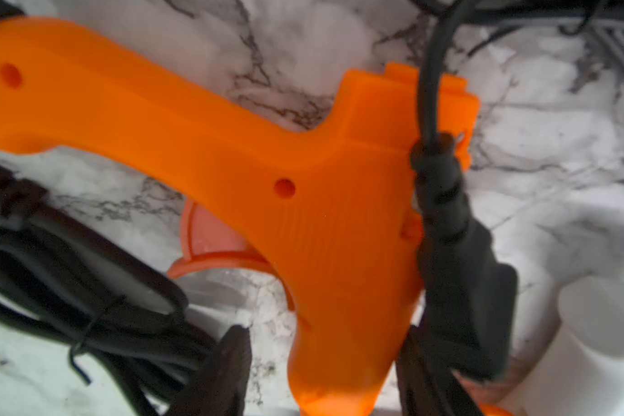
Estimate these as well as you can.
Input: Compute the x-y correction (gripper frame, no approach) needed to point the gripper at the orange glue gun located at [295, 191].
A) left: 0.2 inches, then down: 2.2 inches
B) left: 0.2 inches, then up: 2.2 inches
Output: B)
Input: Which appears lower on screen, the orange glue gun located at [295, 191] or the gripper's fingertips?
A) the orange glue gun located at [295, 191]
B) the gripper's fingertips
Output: B)
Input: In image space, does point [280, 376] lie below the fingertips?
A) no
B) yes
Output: B)
